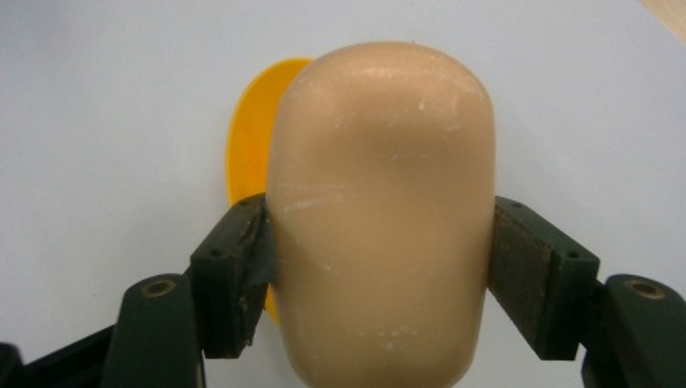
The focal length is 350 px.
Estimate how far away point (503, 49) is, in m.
0.220
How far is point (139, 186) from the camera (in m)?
0.181
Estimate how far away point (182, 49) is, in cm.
20.5
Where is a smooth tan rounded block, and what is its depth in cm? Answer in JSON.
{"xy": [379, 180], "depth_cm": 7.5}
